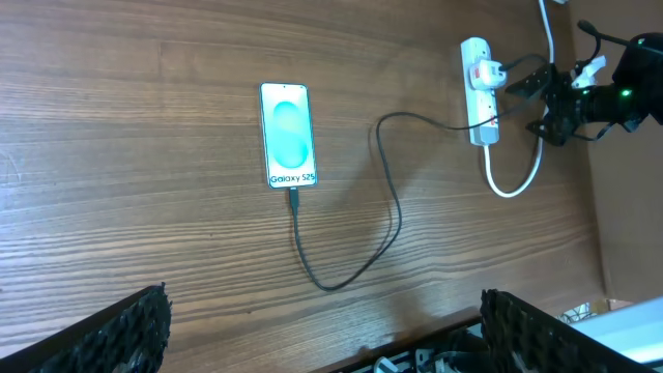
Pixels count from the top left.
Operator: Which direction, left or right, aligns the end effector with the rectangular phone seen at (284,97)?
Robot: left
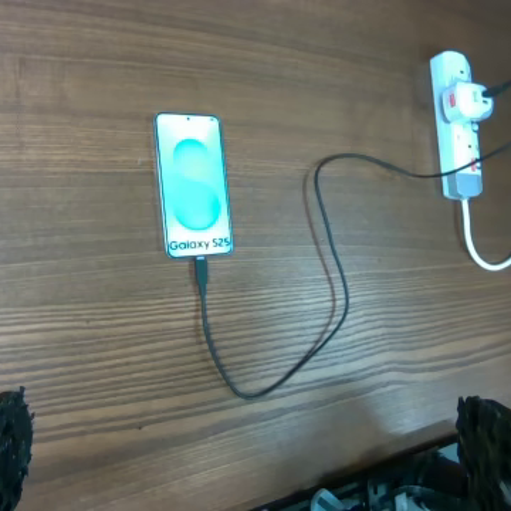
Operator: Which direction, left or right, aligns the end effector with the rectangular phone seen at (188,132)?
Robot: left
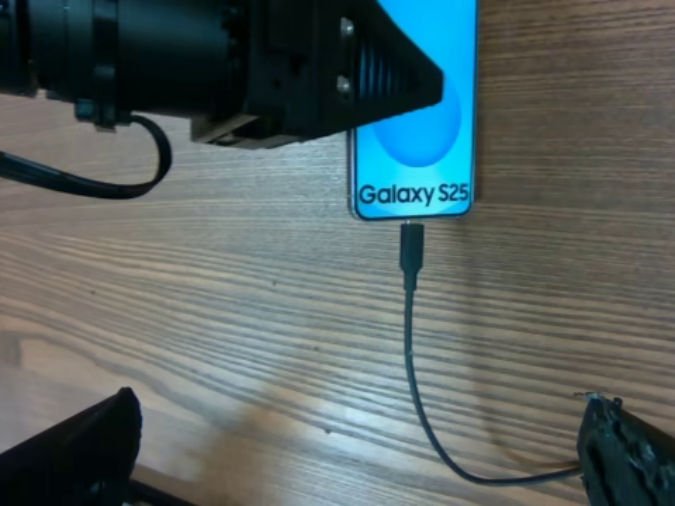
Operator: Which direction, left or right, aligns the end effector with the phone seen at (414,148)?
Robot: right
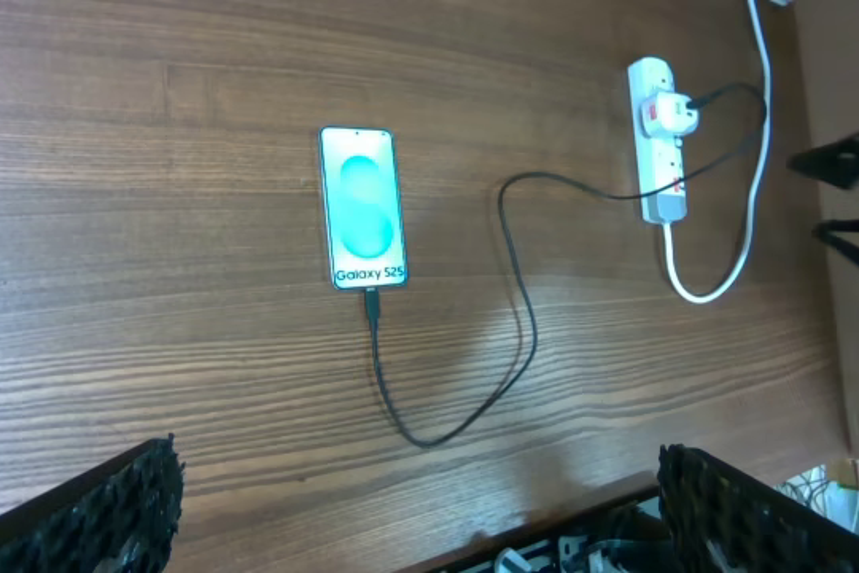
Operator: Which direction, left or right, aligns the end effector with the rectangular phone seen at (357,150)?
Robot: left
